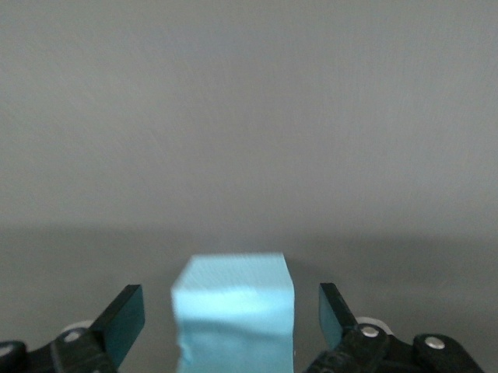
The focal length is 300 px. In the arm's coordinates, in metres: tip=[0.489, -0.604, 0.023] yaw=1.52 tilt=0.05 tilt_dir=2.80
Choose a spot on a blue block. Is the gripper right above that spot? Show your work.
Blue block: at (234, 311)
Where the gripper would land: (232, 303)
Error right in the picture ~ 0.001 m
Error up in the picture ~ -0.002 m
Picture right, in the arm's axes = (cos(yaw), sin(yaw)) = (cos(1.52), sin(1.52)) = (0.051, 0.999)
Picture up, in the arm's axes = (-sin(yaw), cos(yaw)) = (-0.999, 0.051)
Move = error right * picture right + error up * picture up = 0.001 * (0.051, 0.999) + (-0.002) * (-0.999, 0.051) = (0.002, 0.001) m
Target = tip + move = (0.489, -0.604) + (0.002, 0.001) = (0.491, -0.603) m
Length of the move = sqrt(0.002**2 + 0.001**2) = 0.002 m
Lined up (within 0.02 m)? 0.002 < 0.02, so yes
